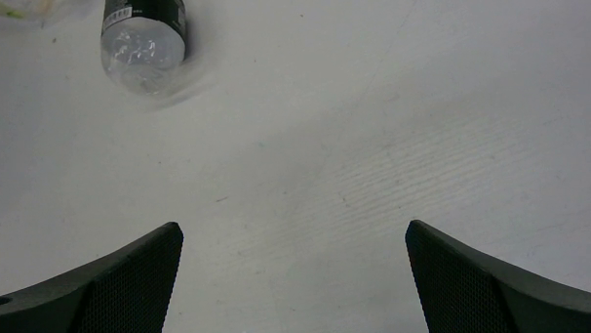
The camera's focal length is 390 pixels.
Q: What's the camera's distance to the bottle @ <143, 30> in mm?
A: Approx. 276mm
Q: Does reaching the bottle @ <143, 30> mean moving the hand left or right?
A: Left
